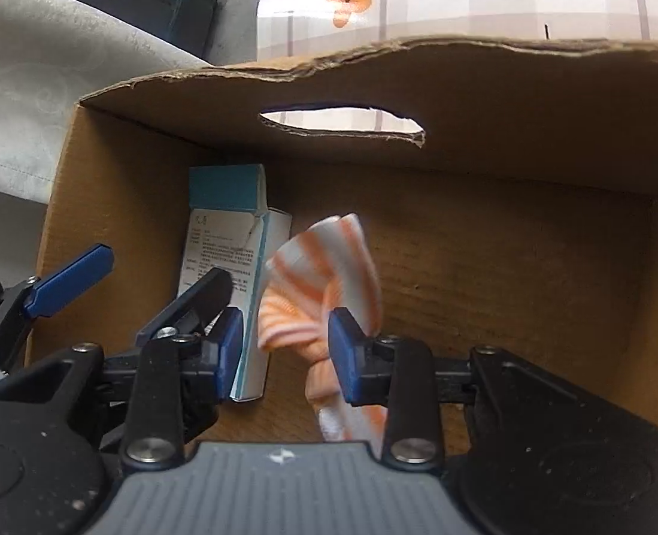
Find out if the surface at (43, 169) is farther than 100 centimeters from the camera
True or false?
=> false
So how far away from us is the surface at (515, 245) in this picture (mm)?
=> approx. 201 millimeters
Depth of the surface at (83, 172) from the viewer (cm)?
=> approx. 22.9 centimeters
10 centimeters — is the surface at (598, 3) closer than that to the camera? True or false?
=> false
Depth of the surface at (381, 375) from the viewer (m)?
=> approx. 0.096 meters
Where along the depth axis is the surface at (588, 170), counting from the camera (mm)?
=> approx. 157 millimeters
